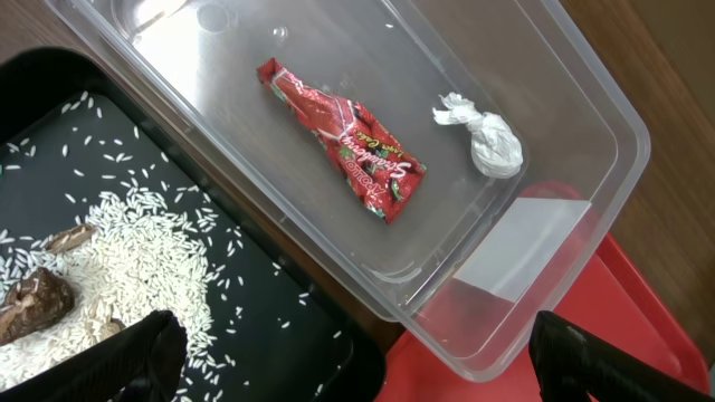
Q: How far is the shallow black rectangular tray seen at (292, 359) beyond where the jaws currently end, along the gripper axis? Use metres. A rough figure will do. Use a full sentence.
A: To be level with the shallow black rectangular tray seen at (292, 359), the gripper must still advance 0.10 m.
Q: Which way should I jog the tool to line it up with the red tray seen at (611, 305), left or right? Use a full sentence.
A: Relative to my fingers, the red tray seen at (611, 305) is on my right.
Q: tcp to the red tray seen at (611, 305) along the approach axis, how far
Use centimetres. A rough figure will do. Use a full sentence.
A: Measured along the approach axis, the fingertips are short of the red tray seen at (611, 305) by 19 cm.
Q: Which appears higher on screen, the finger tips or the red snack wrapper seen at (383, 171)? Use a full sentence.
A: In the camera image, the red snack wrapper seen at (383, 171) appears higher than the finger tips.
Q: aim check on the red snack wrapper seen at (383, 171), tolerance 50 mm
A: Yes.
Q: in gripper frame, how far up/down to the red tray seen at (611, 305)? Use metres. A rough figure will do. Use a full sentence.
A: For the arm to point straight at the red tray seen at (611, 305), its up/down shift in the gripper frame is 0.16 m down.
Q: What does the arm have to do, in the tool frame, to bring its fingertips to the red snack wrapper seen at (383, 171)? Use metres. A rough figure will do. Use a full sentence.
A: The TCP reaches the red snack wrapper seen at (383, 171) after a tool-frame translation of 0.02 m right, 0.02 m down and 0.17 m forward.
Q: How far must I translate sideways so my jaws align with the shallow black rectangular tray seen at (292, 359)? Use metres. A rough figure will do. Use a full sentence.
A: With respect to the gripper tips, the lateral displacement of the shallow black rectangular tray seen at (292, 359) is 0.04 m left.
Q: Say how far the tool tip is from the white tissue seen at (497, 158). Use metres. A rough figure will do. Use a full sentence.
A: The white tissue seen at (497, 158) sits 0.21 m from the gripper's fingertips.
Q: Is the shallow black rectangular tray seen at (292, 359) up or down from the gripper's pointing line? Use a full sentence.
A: For pointing at the shallow black rectangular tray seen at (292, 359), the required vertical shift in the gripper's frame is down.
